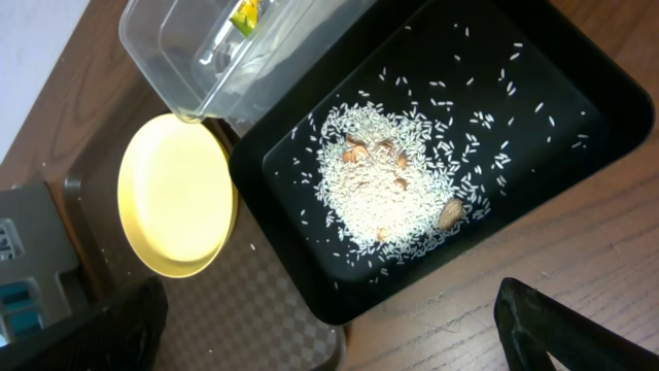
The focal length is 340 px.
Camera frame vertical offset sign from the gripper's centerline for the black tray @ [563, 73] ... up
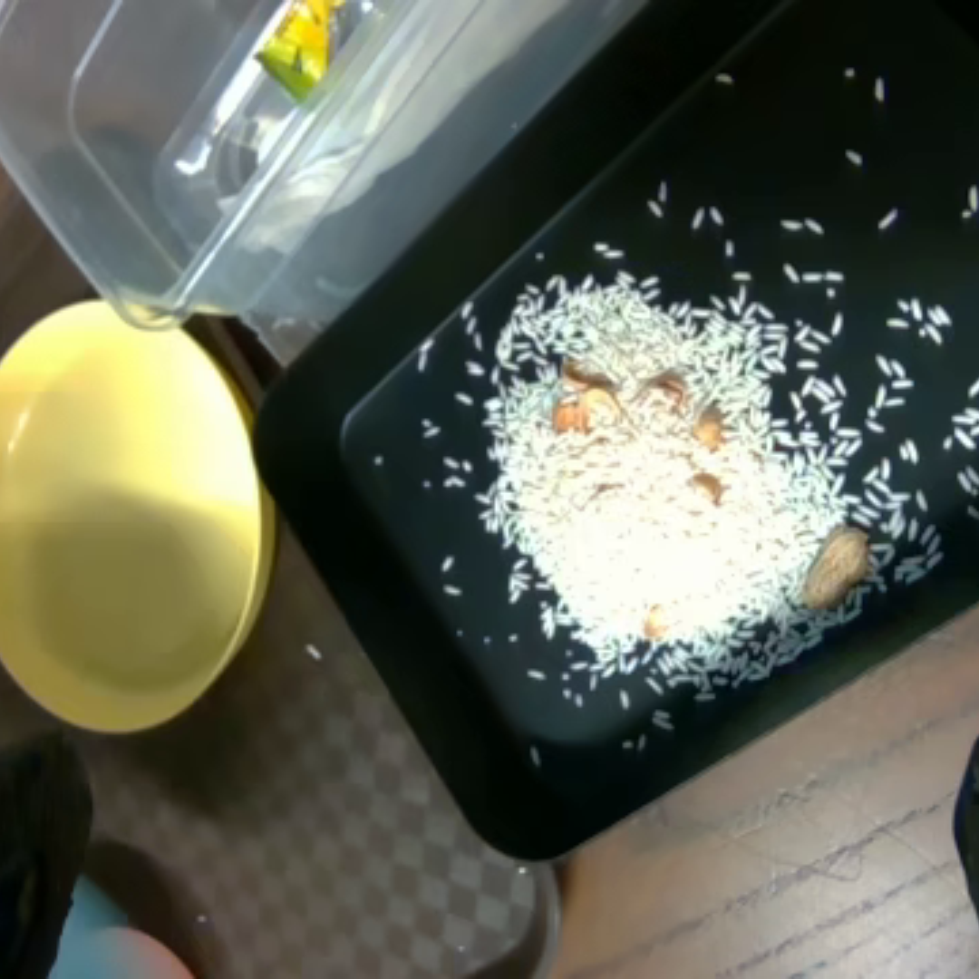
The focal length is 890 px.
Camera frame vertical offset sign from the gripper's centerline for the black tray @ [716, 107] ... up
